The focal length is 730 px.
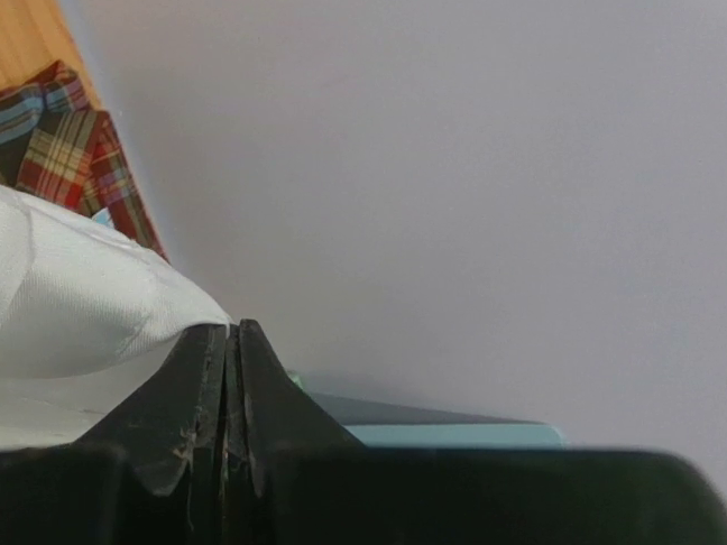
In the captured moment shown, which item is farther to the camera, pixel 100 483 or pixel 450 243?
pixel 450 243

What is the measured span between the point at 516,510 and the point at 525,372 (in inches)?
21.22

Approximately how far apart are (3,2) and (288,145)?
9.58 inches

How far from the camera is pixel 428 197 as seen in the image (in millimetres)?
512

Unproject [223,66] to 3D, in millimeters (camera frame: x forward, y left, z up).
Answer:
(523, 104, 153)

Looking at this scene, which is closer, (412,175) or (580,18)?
(580,18)

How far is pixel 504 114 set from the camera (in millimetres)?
461

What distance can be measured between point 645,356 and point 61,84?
45.1 cm

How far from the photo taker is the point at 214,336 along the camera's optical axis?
0.416ft

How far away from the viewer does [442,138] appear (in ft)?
1.592

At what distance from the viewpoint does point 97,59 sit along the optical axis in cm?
57.0

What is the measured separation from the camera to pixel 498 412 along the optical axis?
589 mm

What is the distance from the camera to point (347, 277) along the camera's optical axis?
0.578m

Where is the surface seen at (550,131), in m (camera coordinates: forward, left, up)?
(0.456, -0.109, 0.085)

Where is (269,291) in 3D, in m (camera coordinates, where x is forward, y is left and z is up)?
(0.621, 0.082, -0.016)

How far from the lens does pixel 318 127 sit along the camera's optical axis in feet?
1.699

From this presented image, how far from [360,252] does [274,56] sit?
0.160m

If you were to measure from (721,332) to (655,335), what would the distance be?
0.036m

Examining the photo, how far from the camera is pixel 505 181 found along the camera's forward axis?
48.3cm

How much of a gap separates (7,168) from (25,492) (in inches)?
19.60

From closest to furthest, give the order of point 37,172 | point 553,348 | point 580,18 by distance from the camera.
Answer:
1. point 580,18
2. point 37,172
3. point 553,348

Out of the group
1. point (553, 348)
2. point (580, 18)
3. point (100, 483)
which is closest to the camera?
point (100, 483)
